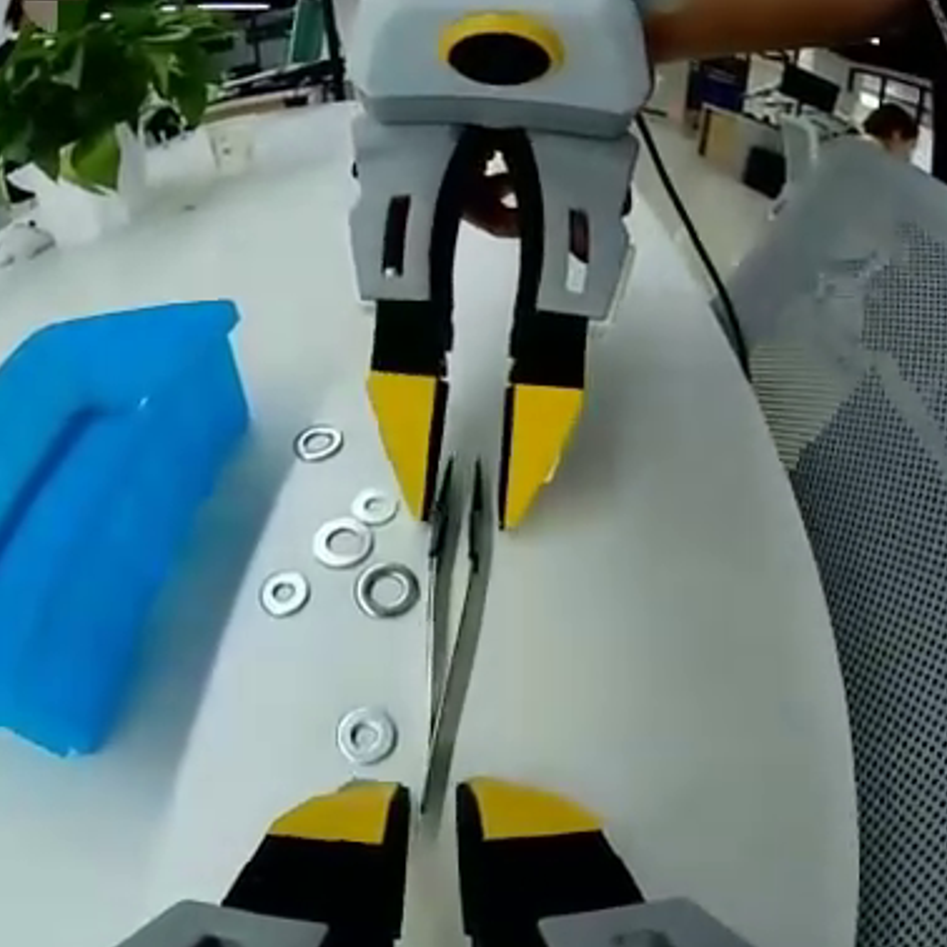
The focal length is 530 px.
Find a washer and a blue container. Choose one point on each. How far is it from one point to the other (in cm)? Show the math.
Washer: at (387, 572), depth: about 16.4 cm
Blue container: at (3, 589), depth: about 16.0 cm
Offset across the image: about 15.6 cm
Depth offset = 16.4 - 16.0 = 0.4 cm
Straight-line distance = sqrt(offset across the image^2 + depth offset^2) = sqrt(15.6^2 + 0.4^2) = 15.6 cm
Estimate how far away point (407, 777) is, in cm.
12.7
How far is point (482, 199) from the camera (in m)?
0.161
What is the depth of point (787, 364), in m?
0.256
